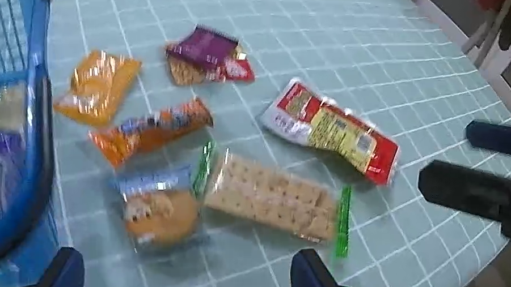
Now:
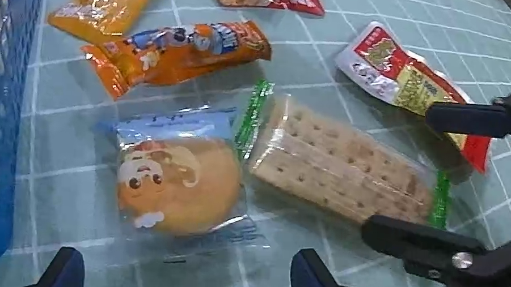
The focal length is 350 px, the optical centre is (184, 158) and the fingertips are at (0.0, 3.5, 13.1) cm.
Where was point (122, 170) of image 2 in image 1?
[127, 211]
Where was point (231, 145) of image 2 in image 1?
[190, 190]
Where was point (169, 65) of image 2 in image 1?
[146, 142]
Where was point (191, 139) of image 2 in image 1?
[165, 189]
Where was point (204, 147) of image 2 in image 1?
[173, 193]
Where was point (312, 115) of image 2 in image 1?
[243, 161]
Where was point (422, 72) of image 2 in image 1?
[333, 112]
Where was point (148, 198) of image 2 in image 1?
[144, 226]
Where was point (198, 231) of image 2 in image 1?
[176, 243]
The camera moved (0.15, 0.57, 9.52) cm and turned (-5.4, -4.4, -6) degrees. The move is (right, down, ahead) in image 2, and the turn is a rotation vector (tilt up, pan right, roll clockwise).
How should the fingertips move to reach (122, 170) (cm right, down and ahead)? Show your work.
Match in image 1: (127, 211)
Lens distortion: small
Corrected for the turn = (127, 211) rotated by (5.4, 4.4, 6) degrees = (151, 173)
Disparity in x = 151 − 122 = 29 px
Pixels from centre = 151 − 184 = -33 px
Depth = (focal length × move right − pixels from centre × move ahead) / disparity = (350 × 0.15 − (-33) × 9.52) / 29 = (52.5 − (-314.16)) / 29 = 366.66 / 29 = 12.6 cm
Right of the camera = (x − centre x) × depth / focal length = (122 − 184) × 12.6 / 350 = -2.2 cm
Down from the camera = (y − centre y) × depth / focal length = (170 − 158) × 12.6 / 350 = 0.4 cm
From the fingertips = (right, down, depth) − fingertips = (-2.2, 0.4, 12.6) − (0.0, 3.5, 13.1) = (-2.2, -3.1, -0.5) cm
Between the fingers? no
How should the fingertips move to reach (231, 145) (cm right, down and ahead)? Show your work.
Match in image 1: (190, 190)
Lens distortion: small
Corrected for the turn = (190, 190) rotated by (5.4, 4.4, 6) degrees = (215, 159)
Disparity in x = 215 − 231 = -16 px
Pixels from centre = 215 − 184 = 31 px
Depth = (focal length × move right − pixels from centre × move ahead) / disparity = (350 × 0.15 − 31 × 9.52) / (-16) = (52.5 − 295.12) / (-16) = -242.62 / (-16) = 15.2 cm
Right of the camera = (x − centre x) × depth / focal length = (231 − 184) × 15.2 / 350 = 2.0 cm
Down from the camera = (y − centre y) × depth / focal length = (145 − 158) × 15.2 / 350 = -0.6 cm
From the fingertips = (right, down, depth) − fingertips = (2.0, -0.6, 15.2) − (0.0, 3.5, 13.1) = (2.0, -4.1, 2.1) cm
Between the fingers? no
